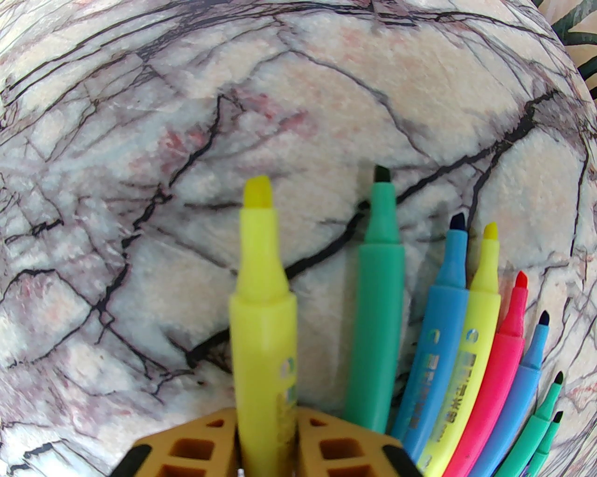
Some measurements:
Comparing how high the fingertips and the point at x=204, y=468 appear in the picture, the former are higher.
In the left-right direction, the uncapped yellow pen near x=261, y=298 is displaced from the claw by 0.004 metres left.
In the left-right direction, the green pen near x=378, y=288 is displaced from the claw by 0.029 metres right.
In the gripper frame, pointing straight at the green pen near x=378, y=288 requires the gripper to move up.
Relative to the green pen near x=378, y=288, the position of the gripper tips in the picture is lower.
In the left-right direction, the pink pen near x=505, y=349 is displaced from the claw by 0.087 metres right.
